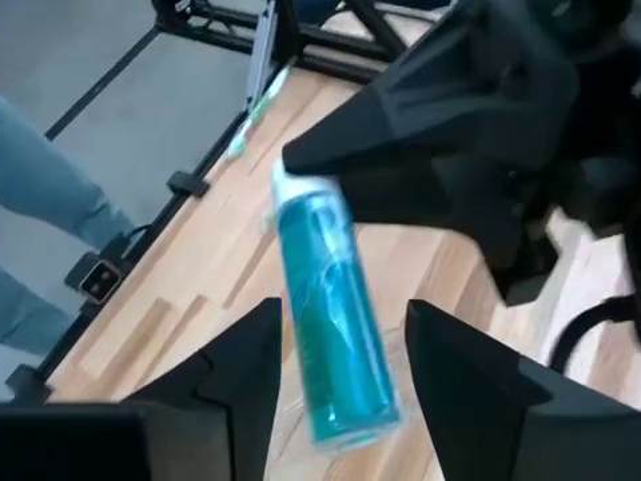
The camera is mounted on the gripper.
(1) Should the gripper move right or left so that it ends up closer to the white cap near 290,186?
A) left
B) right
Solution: A
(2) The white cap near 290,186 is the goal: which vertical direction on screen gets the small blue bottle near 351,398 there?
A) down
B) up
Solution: B
